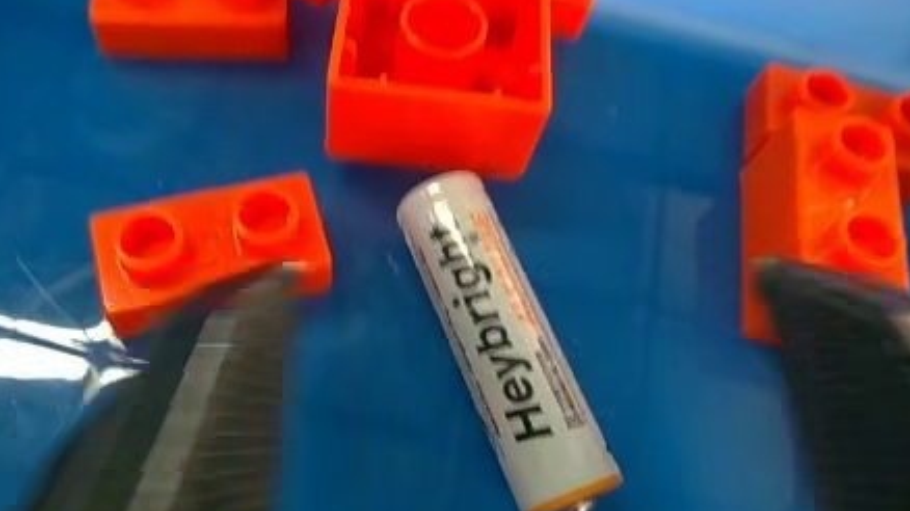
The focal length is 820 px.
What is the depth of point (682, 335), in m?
0.134
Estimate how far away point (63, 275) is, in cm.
12.8
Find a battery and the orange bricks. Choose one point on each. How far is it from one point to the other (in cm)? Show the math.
Battery: at (507, 345), depth ≈ 12.4 cm
Orange bricks: at (441, 48), depth ≈ 13.8 cm
Offset in the image plane ≈ 4.9 cm
Depth offset = 13.8 − 12.4 = 1.4 cm
Straight-line distance = √(offset in the image plane² + depth offset²) = √(4.9² + 1.4²) = 5.1 cm
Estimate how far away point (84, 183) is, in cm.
13.4
